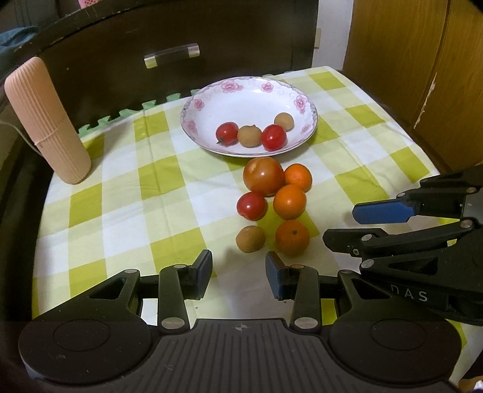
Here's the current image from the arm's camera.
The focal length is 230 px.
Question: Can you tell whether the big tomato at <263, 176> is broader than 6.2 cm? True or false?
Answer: False.

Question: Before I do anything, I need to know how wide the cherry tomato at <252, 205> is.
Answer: To grasp the cherry tomato at <252, 205>, the gripper must open about 3.1 cm.

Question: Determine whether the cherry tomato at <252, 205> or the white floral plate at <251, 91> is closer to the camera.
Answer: From the camera's viewpoint, the closer of the cherry tomato at <252, 205> and the white floral plate at <251, 91> is the cherry tomato.

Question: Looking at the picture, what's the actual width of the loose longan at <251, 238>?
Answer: The estimated width of the loose longan at <251, 238> is 2.8 cm.

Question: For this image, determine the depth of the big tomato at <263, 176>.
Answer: Looking through the camera, the big tomato at <263, 176> is about 22.4 cm away.

